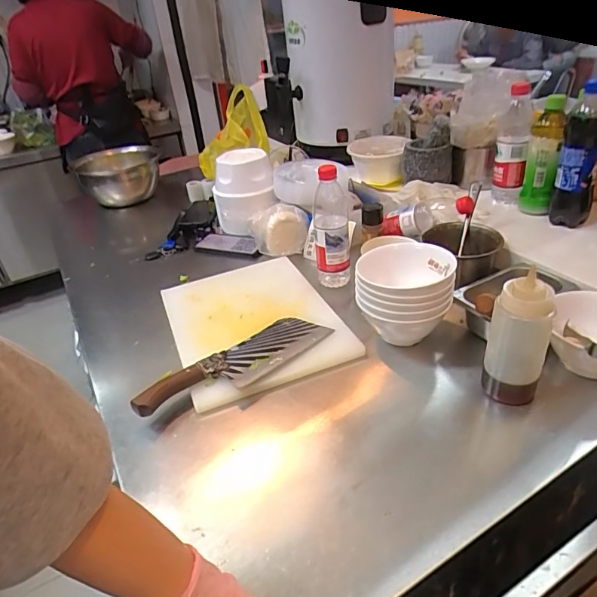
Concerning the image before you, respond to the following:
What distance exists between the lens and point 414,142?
1.09m

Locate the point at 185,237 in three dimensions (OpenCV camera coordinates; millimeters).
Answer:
(-284, -152, 1142)

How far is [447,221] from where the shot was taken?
36.19 inches

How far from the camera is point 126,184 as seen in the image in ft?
4.63

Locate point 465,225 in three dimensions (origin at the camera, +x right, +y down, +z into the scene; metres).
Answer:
(0.323, -0.141, 0.881)

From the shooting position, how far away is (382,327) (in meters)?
0.68

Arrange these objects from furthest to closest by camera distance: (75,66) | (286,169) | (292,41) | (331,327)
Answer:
(75,66) → (292,41) → (286,169) → (331,327)

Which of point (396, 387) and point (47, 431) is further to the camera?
point (396, 387)

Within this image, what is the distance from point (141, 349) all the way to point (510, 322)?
0.58m

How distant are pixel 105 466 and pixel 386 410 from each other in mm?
393

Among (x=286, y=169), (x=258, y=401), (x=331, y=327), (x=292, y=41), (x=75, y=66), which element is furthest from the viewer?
(x=75, y=66)

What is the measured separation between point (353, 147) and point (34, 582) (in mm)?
1395

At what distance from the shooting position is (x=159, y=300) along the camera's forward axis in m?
0.90

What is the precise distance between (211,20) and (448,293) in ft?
7.77

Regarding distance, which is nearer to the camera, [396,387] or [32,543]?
[32,543]

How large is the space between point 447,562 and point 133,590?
0.29 metres

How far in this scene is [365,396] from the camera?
2.085 ft

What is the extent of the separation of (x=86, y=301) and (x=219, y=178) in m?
0.42

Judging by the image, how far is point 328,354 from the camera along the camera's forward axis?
27.28 inches

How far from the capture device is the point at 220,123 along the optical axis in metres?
2.74

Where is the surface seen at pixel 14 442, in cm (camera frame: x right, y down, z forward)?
(-15.4, 7.8, 24.8)

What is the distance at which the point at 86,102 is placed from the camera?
221.5 centimetres
